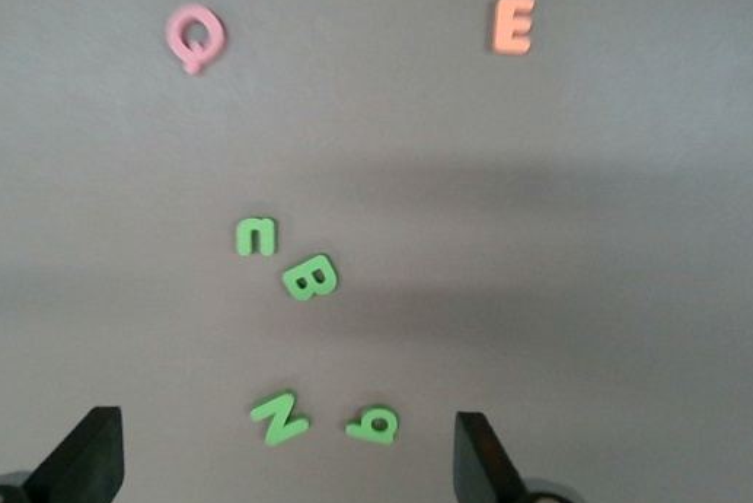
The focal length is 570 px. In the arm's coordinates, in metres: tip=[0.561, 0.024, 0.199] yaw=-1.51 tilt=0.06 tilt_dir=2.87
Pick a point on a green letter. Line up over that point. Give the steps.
Green letter: at (312, 277)
Going straight down, the gripper lands at: (315, 277)
Offset right in the image ≈ -0.002 m
Offset up in the image ≈ -0.001 m
Image right, in the arm's axes = (cos(yaw), sin(yaw)) = (cos(-1.51), sin(-1.51)) = (0.061, -0.998)
Image up, in the arm's axes = (-sin(yaw), cos(yaw)) = (0.998, 0.061)
Move = offset right × image right + offset up × image up = -0.002 × (0.061, -0.998) + (-0.001) × (0.998, 0.061) = (-0.001, 0.002) m
Target = tip + move = (0.561, 0.024) + (-0.001, 0.002) = (0.560, 0.026) m
Length of the move = √((-0.001)² + 0.002²) = 0.002 m
Lined up before the move (within 0.02 m)? 0.002 < 0.02, so yes
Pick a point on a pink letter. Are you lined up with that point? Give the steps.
Pink letter: at (192, 54)
Going straight down, the gripper lands at: (315, 277)
Offset right in the image ≈ -0.071 m
Offset up in the image ≈ 0.140 m
Image right, in the arm's axes = (cos(yaw), sin(yaw)) = (cos(-1.51), sin(-1.51)) = (0.061, -0.998)
Image up, in the arm's axes = (-sin(yaw), cos(yaw)) = (0.998, 0.061)
Move = offset right × image right + offset up × image up = -0.071 × (0.061, -0.998) + 0.140 × (0.998, 0.061) = (0.135, 0.079) m
Target = tip + move = (0.561, 0.024) + (0.135, 0.079) = (0.696, 0.103) m
Length of the move = √(0.135² + 0.079²) = 0.156 m
Lined up (within 0.02 m)? 0.156 ≥ 0.02, so no
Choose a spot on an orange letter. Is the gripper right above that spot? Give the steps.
Orange letter: at (513, 22)
Going straight down, the gripper lands at: (315, 277)
Offset right in the image ≈ 0.122 m
Offset up in the image ≈ 0.154 m
Image right, in the arm's axes = (cos(yaw), sin(yaw)) = (cos(-1.51), sin(-1.51)) = (0.061, -0.998)
Image up, in the arm's axes = (-sin(yaw), cos(yaw)) = (0.998, 0.061)
Move = offset right × image right + offset up × image up = 0.122 × (0.061, -0.998) + 0.154 × (0.998, 0.061) = (0.161, -0.112) m
Target = tip + move = (0.561, 0.024) + (0.161, -0.112) = (0.722, -0.088) m
Length of the move = √(0.161² + (-0.112)²) = 0.196 m
Lined up (within 0.02 m)? 0.196 ≥ 0.02, so no
